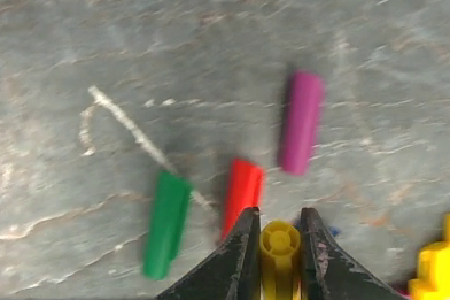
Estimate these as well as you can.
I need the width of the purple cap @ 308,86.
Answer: I'd say 1.3 cm.
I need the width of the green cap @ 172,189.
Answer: I'd say 1.2 cm.
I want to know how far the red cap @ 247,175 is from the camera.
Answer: Maybe 17.7 cm.
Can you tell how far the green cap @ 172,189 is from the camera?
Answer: Estimated at 16.9 cm.
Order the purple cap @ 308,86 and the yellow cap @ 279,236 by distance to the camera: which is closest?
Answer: The yellow cap, I think.
